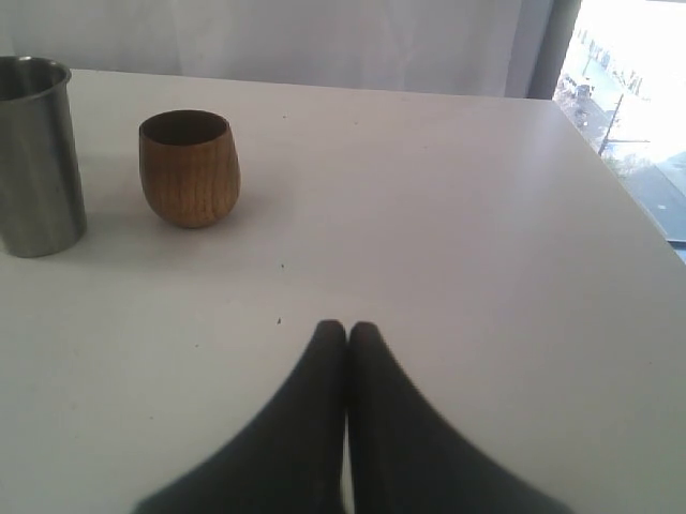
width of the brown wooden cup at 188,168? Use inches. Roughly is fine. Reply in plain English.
3in or so.
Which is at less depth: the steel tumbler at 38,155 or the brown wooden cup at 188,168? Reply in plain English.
The nearer one is the steel tumbler.
